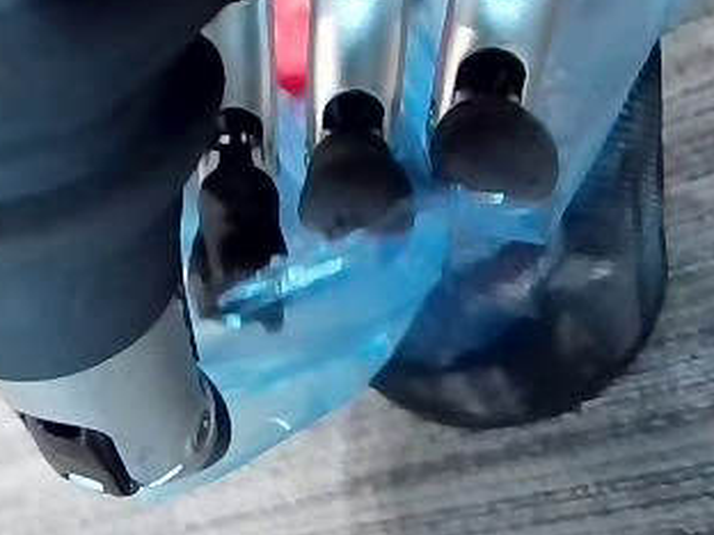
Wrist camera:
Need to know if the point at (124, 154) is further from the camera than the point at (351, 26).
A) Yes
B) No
B
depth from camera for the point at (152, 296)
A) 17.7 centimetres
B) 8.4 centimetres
B
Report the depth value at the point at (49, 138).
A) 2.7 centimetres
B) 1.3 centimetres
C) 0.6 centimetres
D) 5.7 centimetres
D
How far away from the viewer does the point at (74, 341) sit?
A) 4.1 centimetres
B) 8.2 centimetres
B
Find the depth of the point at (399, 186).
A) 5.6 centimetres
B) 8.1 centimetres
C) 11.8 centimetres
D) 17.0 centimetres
C
